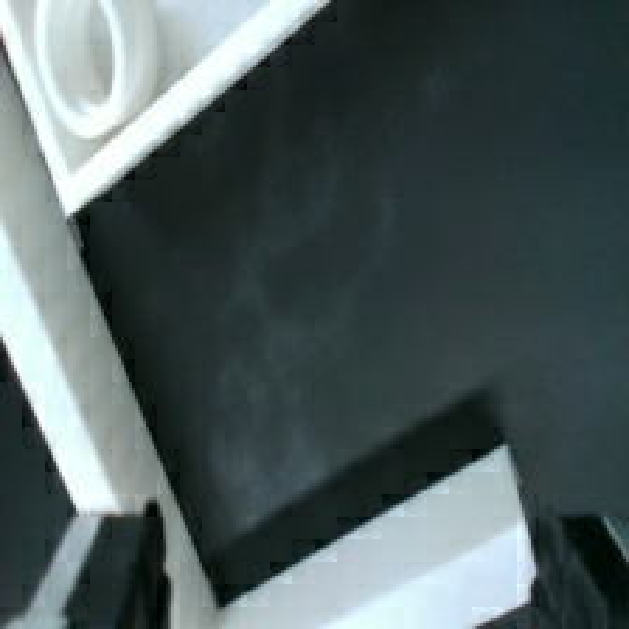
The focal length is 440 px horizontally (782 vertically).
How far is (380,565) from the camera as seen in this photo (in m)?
0.186

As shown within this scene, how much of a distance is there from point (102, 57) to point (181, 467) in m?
0.107

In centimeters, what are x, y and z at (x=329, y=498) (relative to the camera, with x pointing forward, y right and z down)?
(20.5, 0.5, 4.9)

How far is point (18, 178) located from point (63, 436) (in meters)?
0.061

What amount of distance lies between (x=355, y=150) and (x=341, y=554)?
0.103 meters

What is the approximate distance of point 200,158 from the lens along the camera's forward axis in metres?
0.179

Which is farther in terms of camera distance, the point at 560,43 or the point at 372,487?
the point at 372,487

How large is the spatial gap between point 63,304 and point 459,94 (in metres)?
0.160

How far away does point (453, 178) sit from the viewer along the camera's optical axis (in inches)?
6.58

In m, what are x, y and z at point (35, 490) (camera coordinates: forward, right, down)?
(0.231, -0.147, 0.053)

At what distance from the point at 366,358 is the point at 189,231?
80 millimetres

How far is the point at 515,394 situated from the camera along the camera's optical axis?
0.182 metres

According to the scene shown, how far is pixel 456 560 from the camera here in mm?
171

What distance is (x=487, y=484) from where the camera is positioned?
0.182m

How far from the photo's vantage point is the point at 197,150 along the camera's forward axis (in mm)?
178

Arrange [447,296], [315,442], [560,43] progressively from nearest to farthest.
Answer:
[560,43] → [447,296] → [315,442]

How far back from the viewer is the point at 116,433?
0.188 meters

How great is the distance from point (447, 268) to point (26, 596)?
24.9 cm

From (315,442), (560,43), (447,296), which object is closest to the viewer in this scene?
(560,43)

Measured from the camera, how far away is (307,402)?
0.196 meters

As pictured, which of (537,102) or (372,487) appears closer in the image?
(537,102)

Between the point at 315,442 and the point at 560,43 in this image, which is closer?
the point at 560,43

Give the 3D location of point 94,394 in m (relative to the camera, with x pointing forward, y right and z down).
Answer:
(0.182, -0.092, 0.019)
